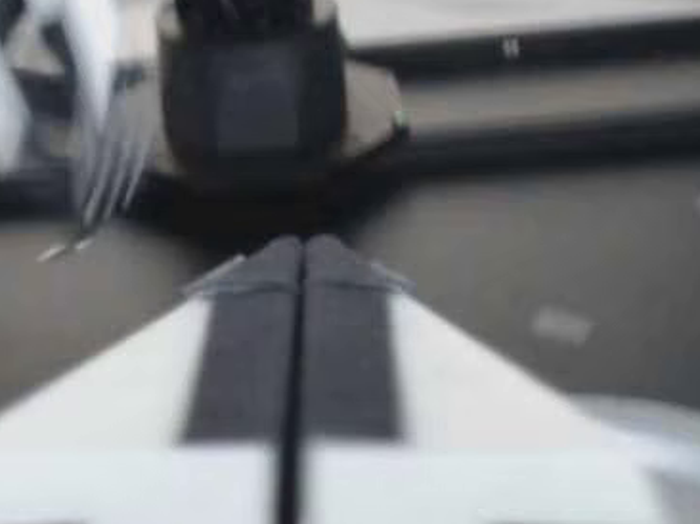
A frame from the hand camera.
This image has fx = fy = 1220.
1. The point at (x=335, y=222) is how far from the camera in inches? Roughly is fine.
29 inches
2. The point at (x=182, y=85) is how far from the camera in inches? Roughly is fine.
30 inches
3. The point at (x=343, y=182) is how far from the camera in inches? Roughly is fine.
30 inches
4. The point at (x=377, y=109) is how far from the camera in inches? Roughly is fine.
32 inches
